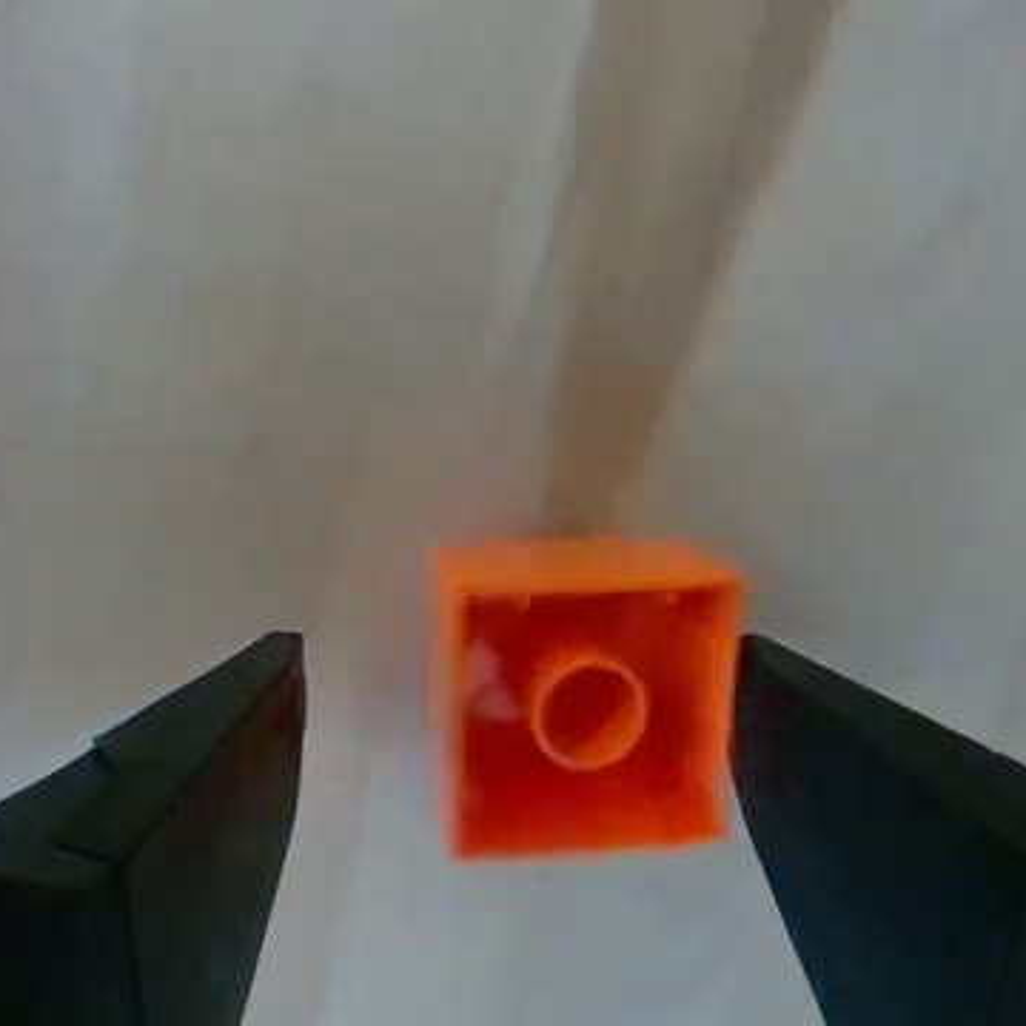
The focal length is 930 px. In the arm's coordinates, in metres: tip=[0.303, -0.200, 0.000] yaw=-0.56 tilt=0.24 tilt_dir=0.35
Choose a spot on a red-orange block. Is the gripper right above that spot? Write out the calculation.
Red-orange block: at (588, 622)
Where the gripper would land: (531, 683)
Offset right in the image ~ 0.005 m
Offset up in the image ~ 0.009 m
Image right, in the arm's axes = (cos(yaw), sin(yaw)) = (cos(-0.56), sin(-0.56)) = (0.847, -0.531)
Image up, in the arm's axes = (-sin(yaw), cos(yaw)) = (0.531, 0.847)
Move = offset right * image right + offset up * image up = 0.005 * (0.847, -0.531) + 0.009 * (0.531, 0.847) = (0.009, 0.005) m
Goal = tip + move = (0.303, -0.200) + (0.009, 0.005) = (0.312, -0.195) m
Distance to move = sqrt(0.009**2 + 0.005**2) = 0.010 m
Lined up (within 0.02 m)? 0.010 < 0.02, so yes
